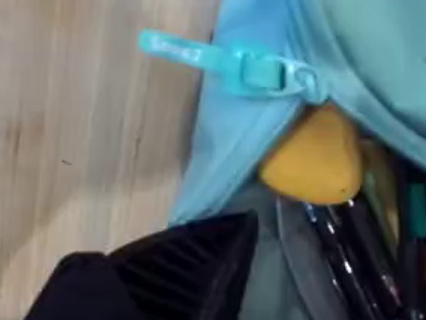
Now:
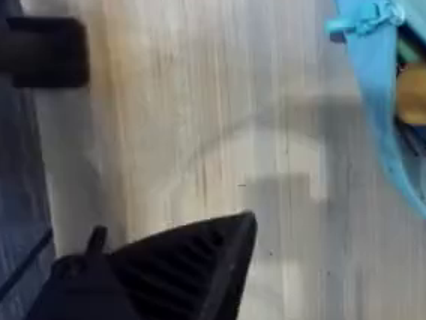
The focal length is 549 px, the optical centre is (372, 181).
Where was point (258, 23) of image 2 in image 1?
out of view
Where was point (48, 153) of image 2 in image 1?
out of view
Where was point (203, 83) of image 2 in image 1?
[36, 2]
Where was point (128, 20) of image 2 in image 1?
out of view
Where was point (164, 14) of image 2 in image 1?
out of view
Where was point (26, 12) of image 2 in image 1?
out of view
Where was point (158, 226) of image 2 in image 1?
out of view
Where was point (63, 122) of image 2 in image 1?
out of view
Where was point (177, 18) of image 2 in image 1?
out of view
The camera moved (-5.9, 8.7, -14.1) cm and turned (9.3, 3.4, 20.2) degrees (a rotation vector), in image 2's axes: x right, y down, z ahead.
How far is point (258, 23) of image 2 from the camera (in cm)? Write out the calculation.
Same point in image 1: out of view, so can't triangulate
Depth ≈ 37.7 cm
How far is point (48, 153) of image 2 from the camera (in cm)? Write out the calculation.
Same point in image 1: out of view, so can't triangulate
Depth ≈ 39.3 cm
